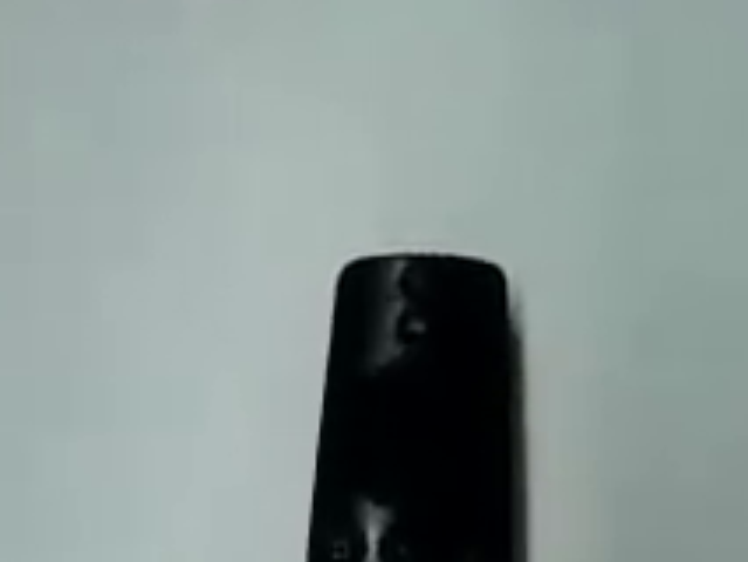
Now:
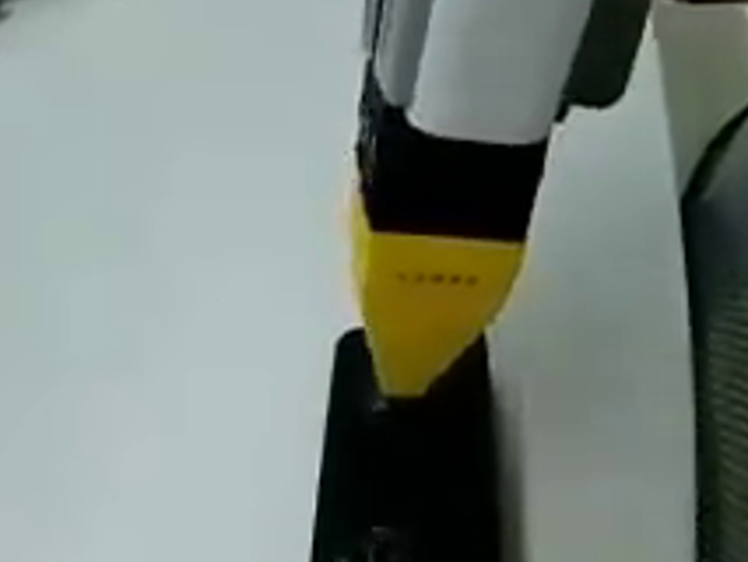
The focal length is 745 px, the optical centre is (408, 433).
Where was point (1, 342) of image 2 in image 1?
[717, 331]
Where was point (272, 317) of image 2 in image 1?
out of view
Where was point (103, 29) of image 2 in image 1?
out of view
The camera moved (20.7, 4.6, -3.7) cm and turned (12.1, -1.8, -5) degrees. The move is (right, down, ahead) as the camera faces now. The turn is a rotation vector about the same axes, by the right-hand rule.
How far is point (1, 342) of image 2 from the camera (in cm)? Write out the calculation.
Match in image 1: (717, 331)
Lens distortion: too large to triangulate
Depth by eye: about 20.5 cm
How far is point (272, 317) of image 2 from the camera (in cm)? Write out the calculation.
Match in image 1: out of view, so can't triangulate
Depth by eye: about 20.6 cm
